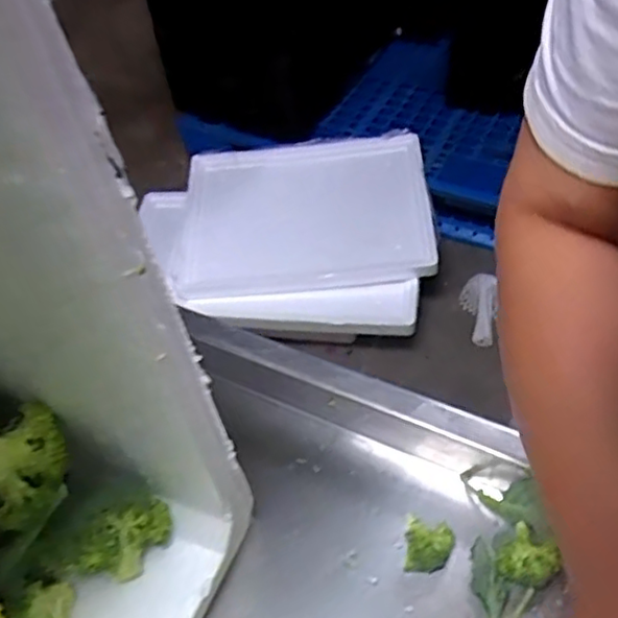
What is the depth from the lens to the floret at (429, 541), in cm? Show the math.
Edge pixels: (416, 517), (416, 572)
True size parallel to the image plane ≈ 3.4 cm
Size in the image = 572 − 517 = 55 px
Focal length ≈ 700 px
Distance = focal length × true size ÷ size in the image = 700 × 3.4 ÷ 55 = 43.3 cm
